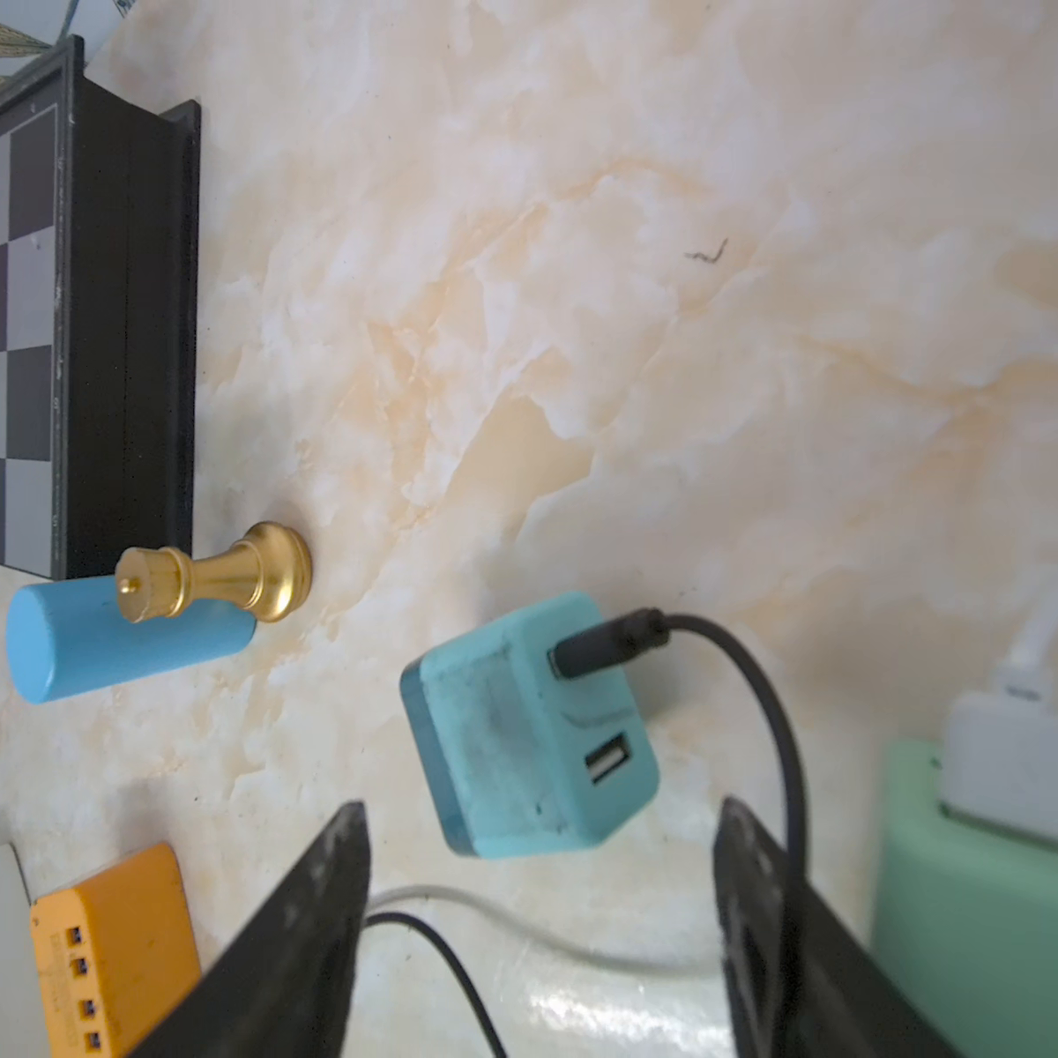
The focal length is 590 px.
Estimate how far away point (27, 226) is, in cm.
19.7
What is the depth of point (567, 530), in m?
0.138
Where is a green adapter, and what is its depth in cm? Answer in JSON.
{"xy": [1009, 923], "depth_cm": 6.6}
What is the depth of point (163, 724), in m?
0.226
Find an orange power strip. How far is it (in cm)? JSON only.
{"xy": [110, 931], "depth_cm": 20.1}
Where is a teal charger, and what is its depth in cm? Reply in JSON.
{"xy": [533, 743], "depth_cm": 10.5}
